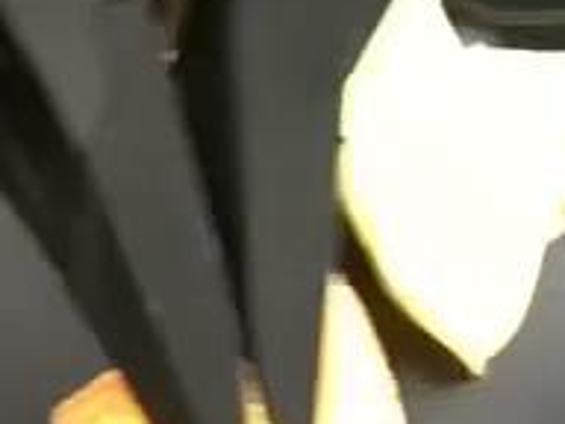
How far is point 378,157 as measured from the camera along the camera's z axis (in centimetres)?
33.2

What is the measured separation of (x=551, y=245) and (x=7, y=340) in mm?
229

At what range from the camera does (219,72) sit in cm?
10.9

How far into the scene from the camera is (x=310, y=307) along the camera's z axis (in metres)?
0.10

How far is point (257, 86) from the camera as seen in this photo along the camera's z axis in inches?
4.22

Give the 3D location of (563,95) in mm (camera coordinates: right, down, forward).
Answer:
(100, -42, 403)

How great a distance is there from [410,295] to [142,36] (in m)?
0.22

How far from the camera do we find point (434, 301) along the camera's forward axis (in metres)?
0.31

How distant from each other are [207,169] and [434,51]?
0.890 feet

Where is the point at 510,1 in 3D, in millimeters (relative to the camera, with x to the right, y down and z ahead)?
(35, -34, 177)

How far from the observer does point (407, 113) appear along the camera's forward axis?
34.4cm

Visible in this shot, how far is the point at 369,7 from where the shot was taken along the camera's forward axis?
11.8 cm

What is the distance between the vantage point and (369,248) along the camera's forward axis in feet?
1.05

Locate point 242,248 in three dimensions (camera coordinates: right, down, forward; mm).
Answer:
(-4, 4, 103)

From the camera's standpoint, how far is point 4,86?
0.399 ft
